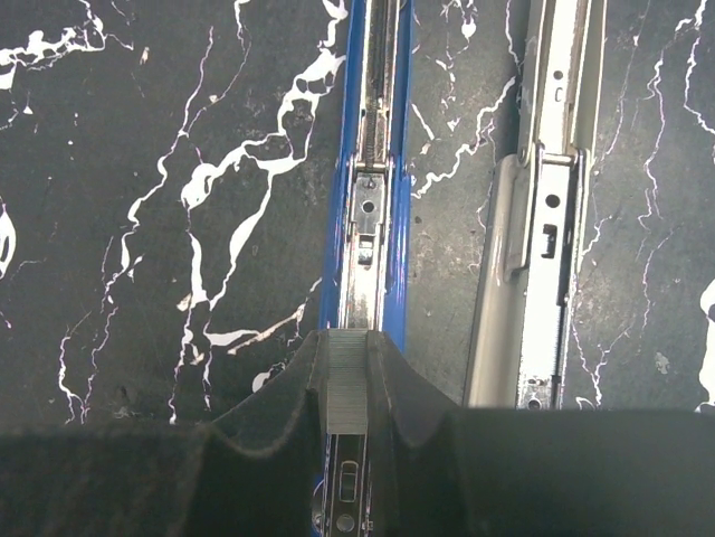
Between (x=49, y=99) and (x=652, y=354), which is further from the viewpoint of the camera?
(x=49, y=99)

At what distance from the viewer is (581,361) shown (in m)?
0.190

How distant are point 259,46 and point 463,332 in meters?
0.148

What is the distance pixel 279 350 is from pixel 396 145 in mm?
92

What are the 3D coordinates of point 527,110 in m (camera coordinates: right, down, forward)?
(0.064, -0.059, 0.182)

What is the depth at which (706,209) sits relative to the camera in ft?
0.632

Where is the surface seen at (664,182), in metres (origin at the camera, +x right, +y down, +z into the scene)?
(0.124, -0.034, 0.194)

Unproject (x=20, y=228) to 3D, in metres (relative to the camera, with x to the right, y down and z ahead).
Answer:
(-0.145, -0.017, 0.206)

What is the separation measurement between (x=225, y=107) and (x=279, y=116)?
0.079ft

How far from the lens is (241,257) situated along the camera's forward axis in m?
0.200

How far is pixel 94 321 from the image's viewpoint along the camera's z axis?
0.657 ft

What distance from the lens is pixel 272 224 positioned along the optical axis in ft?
0.658

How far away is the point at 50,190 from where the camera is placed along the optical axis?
0.206 m

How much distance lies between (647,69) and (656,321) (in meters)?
0.103

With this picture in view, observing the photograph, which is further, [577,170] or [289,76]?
[289,76]

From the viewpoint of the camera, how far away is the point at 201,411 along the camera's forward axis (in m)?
0.195

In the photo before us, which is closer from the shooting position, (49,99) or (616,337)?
(616,337)

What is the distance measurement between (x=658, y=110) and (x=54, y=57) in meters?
0.259

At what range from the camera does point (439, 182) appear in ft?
0.652

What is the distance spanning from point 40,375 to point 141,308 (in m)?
0.051

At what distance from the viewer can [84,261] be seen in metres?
0.203
